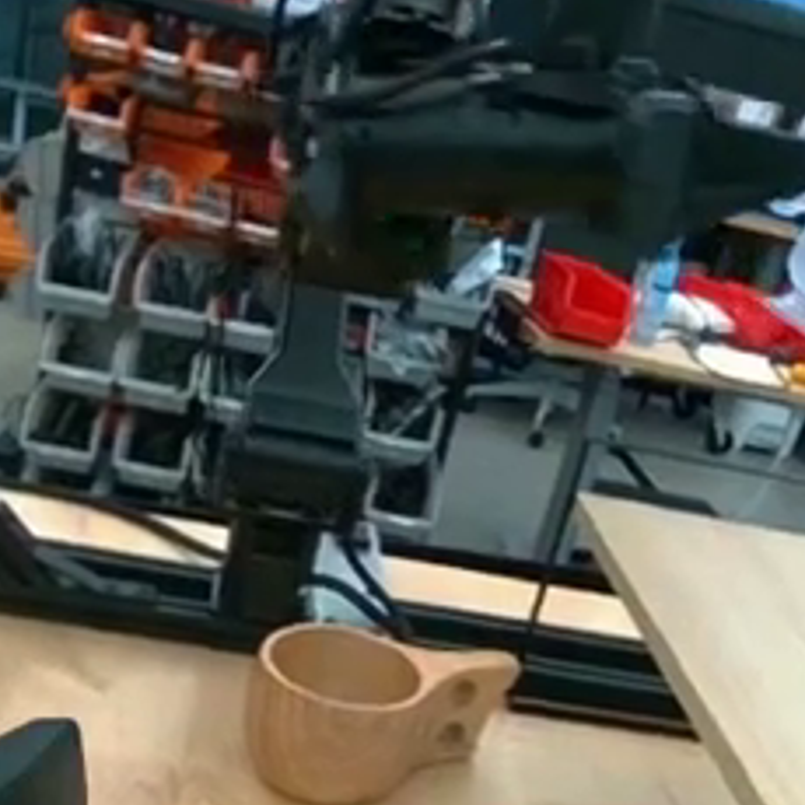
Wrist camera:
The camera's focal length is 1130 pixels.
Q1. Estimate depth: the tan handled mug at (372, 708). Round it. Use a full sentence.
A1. The estimated depth of the tan handled mug at (372, 708) from the camera is 0.55 meters.

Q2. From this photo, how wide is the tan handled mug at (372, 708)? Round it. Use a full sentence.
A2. Measured across, the tan handled mug at (372, 708) comes to 0.08 meters.

